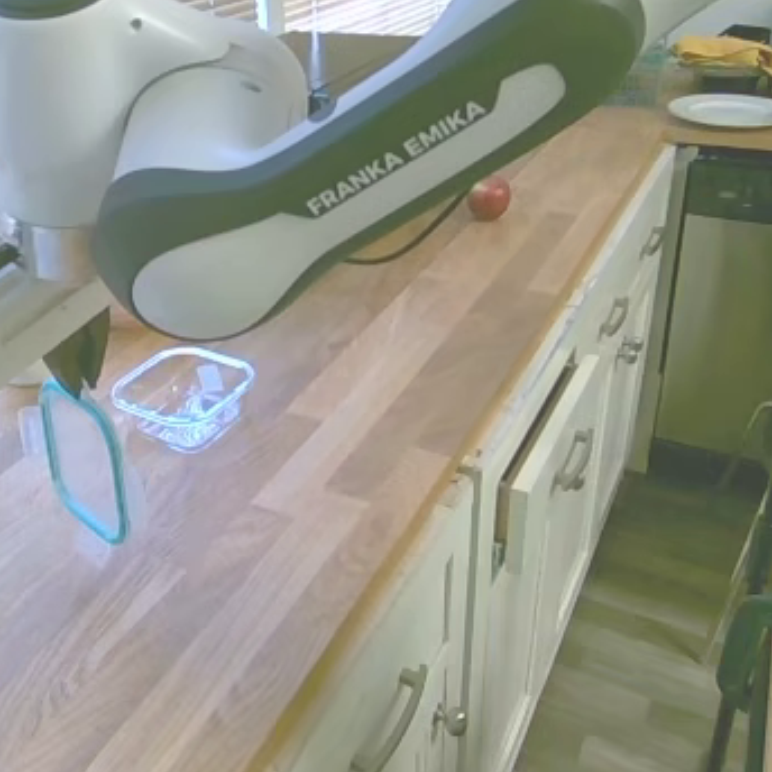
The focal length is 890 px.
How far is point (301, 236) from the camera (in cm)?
38.3
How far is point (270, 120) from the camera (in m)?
0.424
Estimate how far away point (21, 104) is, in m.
0.420
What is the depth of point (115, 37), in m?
0.413
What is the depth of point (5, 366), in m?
0.553
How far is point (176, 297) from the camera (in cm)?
39.5
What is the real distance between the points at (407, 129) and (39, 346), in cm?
31.7
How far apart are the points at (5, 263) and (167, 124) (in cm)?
15.6
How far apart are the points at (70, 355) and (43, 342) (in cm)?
5.7
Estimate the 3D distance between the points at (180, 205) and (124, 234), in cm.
3.2
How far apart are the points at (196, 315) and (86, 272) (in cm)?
14.4
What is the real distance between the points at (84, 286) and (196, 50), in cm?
19.9
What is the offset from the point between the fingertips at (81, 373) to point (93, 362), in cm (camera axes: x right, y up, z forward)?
1.3, 1.0, -2.1
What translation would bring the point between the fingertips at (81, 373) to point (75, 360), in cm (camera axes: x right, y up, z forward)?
0.5, 1.3, -4.6
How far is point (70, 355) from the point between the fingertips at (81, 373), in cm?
5.9
